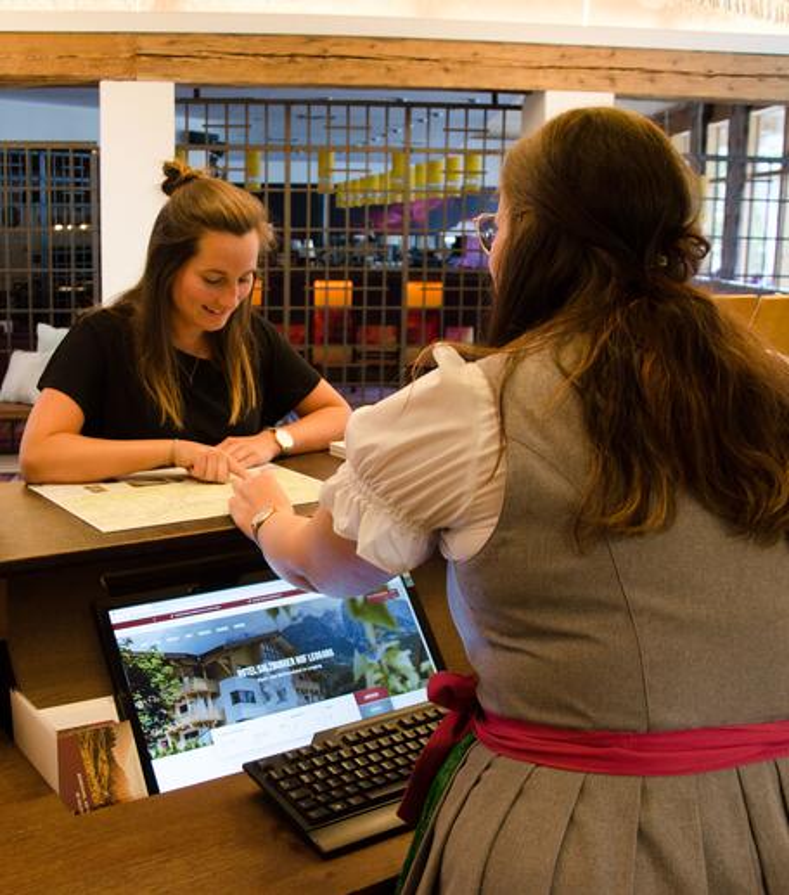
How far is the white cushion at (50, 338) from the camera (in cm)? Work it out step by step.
Edges: (36, 330), (68, 330)
True size ≈ 21.1 cm
Size in the image = 68 − 36 = 32 px
Focal length ≈ 1130 px
Depth = focal length × true size ÷ size in the image = 1130 × 21.1 ÷ 32 = 745.1 cm
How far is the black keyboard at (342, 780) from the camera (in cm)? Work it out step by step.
Edges: (251, 779), (442, 713)
True size ≈ 23.6 cm
Size in the image = √((442 − 251)² + (779 − 713)²) = 202 px
Depth = focal length × true size ÷ size in the image = 1130 × 23.6 ÷ 202 = 132.0 cm
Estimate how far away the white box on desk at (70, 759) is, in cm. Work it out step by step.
Edges: (15, 743), (135, 743)
True size ≈ 14.1 cm
Size in the image = 135 − 15 = 120 px
Depth = focal length × true size ÷ size in the image = 1130 × 14.1 ÷ 120 = 132.8 cm
